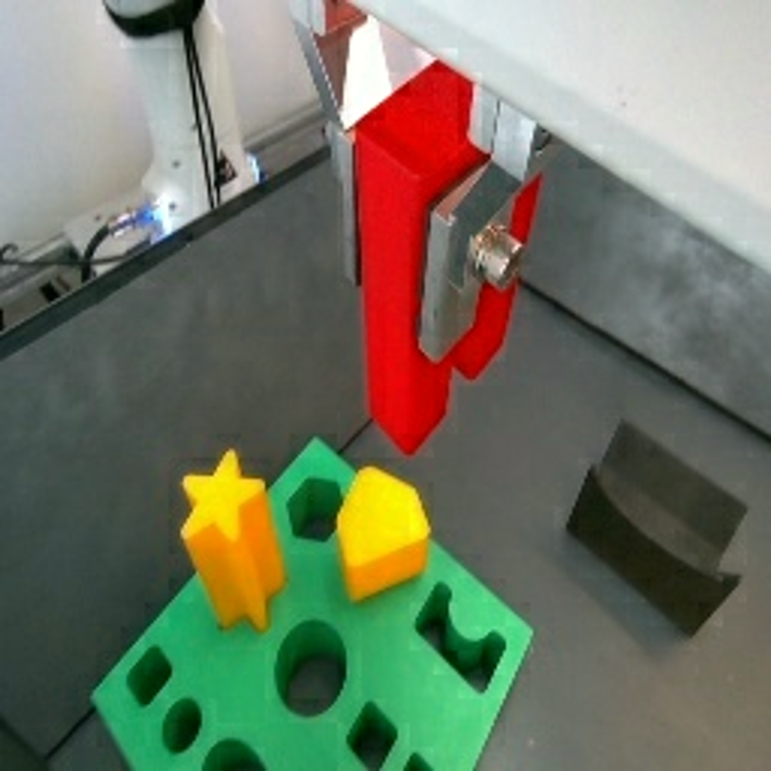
Prompt: need width of the block at (383, 531)
A) 1.9 cm
B) 3.6 cm
C) 12.1 cm
D) 6.6 cm
Response: D

Prompt: Estimate the camera's range to the block at (383, 531).
A) 109.4 cm
B) 34.4 cm
C) 61.4 cm
Response: B

